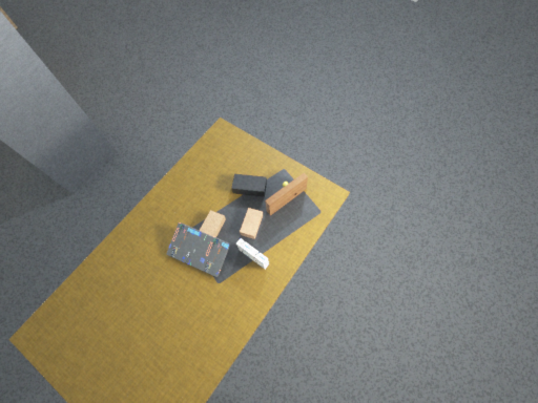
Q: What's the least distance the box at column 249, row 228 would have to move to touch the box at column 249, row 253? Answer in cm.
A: ~2.9 cm.
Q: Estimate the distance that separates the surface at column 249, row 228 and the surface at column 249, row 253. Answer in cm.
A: ~9.7 cm.
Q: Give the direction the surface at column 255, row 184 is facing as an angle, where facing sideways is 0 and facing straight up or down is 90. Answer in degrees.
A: ~90 degrees.
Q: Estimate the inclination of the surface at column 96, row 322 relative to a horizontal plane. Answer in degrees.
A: ~0 degrees.
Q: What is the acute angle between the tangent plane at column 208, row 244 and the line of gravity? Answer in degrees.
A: ~68 degrees.
